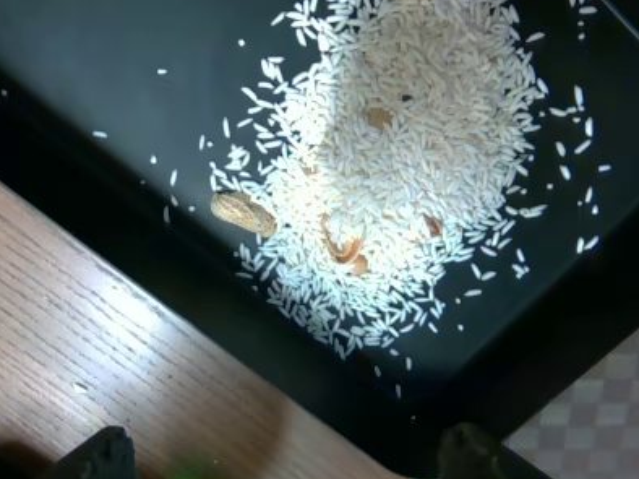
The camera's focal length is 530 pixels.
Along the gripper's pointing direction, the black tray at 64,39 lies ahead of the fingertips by 14 centimeters.
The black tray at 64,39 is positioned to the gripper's left.
